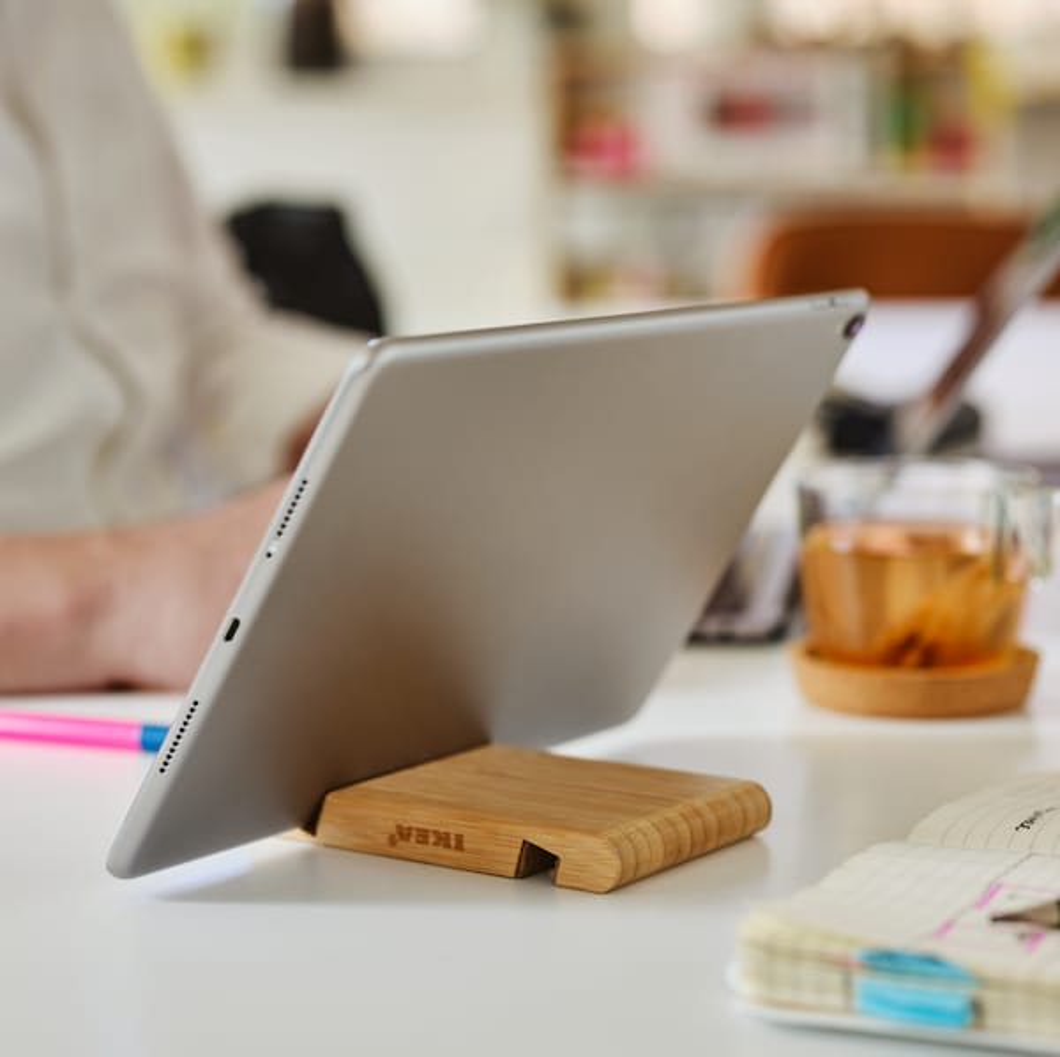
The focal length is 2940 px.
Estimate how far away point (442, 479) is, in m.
0.821
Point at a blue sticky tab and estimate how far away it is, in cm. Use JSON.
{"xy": [914, 990], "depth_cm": 70.0}
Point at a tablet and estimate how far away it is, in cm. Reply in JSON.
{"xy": [484, 552], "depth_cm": 86.9}
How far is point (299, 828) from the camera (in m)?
0.878
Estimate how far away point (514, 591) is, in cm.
90.0
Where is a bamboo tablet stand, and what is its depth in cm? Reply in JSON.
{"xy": [541, 815], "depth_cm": 85.0}
